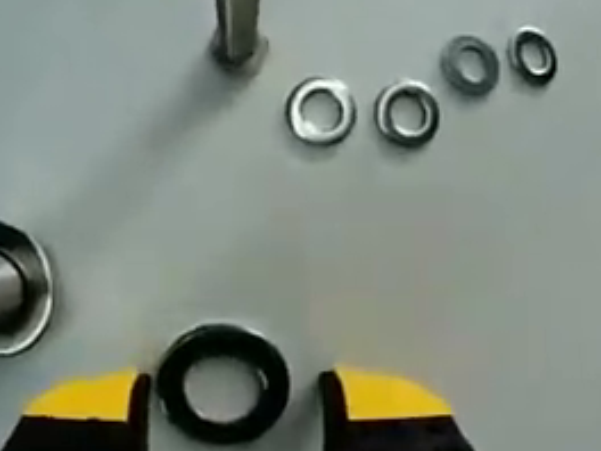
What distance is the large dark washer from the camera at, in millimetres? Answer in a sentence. The estimated depth of the large dark washer from the camera is 129 millimeters.
